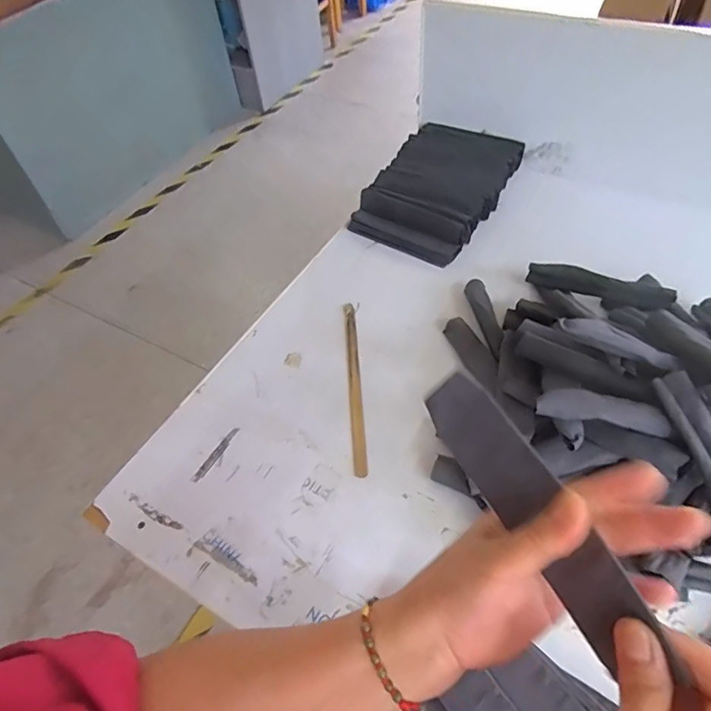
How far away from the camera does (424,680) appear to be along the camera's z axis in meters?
0.295

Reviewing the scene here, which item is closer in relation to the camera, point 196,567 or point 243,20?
point 196,567

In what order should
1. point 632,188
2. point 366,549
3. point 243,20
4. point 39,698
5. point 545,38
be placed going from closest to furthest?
point 39,698 < point 366,549 < point 545,38 < point 632,188 < point 243,20

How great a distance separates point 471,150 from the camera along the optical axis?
0.927m

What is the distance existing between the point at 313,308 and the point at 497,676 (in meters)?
0.508

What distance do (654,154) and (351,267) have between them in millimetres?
542

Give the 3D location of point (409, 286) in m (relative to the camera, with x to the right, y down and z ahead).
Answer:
(0.083, -0.105, 0.781)

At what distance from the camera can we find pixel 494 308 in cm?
71.6

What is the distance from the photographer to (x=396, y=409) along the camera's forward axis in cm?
63.9

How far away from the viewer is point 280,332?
2.393 feet

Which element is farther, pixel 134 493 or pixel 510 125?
pixel 510 125

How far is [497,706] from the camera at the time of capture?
409 millimetres

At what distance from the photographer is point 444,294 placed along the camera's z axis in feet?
2.509

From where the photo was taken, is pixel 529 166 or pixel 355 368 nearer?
pixel 355 368

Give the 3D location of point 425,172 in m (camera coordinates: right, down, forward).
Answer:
(0.125, -0.324, 0.906)

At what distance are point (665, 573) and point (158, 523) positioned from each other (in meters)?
0.519

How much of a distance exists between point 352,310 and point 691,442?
1.464 ft

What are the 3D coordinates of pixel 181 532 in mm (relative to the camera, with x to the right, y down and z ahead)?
(-194, 197, 568)

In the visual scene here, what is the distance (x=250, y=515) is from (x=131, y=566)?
93.4 centimetres

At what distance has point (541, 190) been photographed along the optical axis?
93.0 cm

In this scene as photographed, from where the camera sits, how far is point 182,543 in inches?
21.97

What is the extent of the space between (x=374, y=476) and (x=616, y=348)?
291 mm

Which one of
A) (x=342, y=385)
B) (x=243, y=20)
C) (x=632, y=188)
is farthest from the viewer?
(x=243, y=20)
